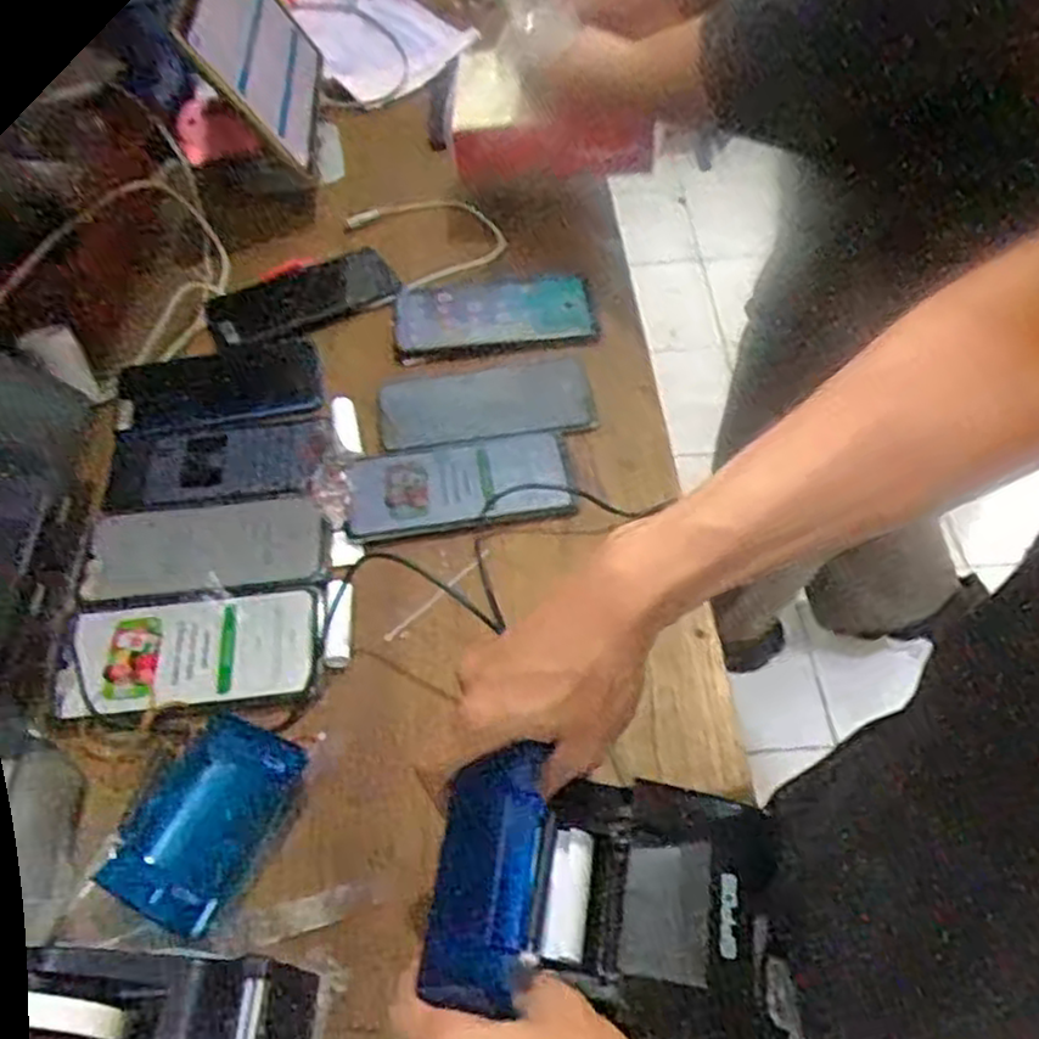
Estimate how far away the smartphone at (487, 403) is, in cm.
69.6
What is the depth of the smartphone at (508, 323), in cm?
75.8
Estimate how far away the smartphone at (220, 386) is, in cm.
73.9
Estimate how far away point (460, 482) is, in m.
0.631
